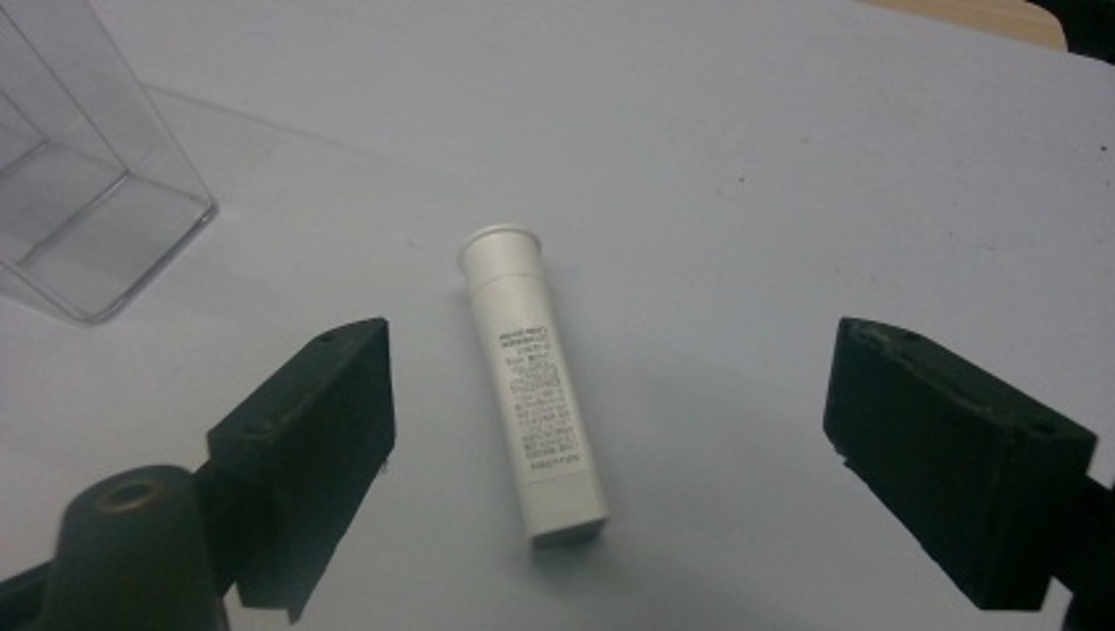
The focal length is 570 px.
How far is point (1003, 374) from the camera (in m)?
0.178
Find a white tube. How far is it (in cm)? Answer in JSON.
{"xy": [532, 395], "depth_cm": 14.5}
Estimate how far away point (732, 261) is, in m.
0.200
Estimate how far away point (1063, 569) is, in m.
0.064
